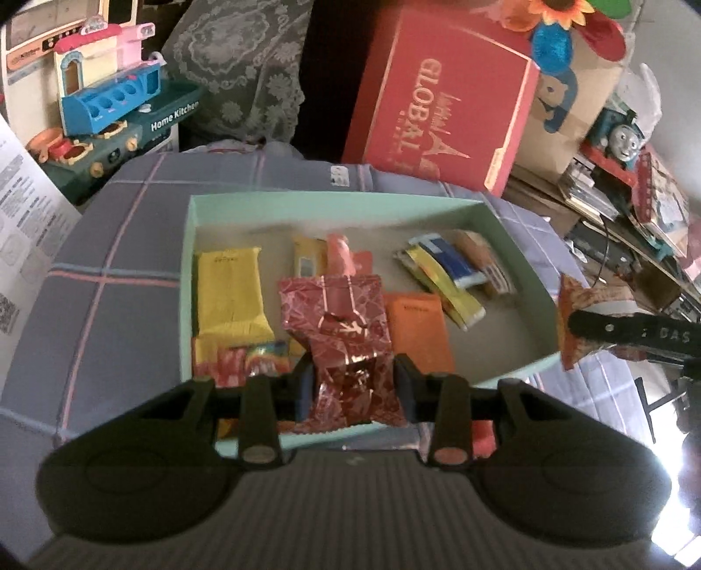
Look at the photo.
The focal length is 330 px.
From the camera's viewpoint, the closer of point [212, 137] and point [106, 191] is point [106, 191].
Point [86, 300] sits twenty-five centimetres from the camera.
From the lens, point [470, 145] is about fifty-seven centimetres away.
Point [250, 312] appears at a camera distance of twenty-seven centimetres.
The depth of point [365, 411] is fourteen centimetres.
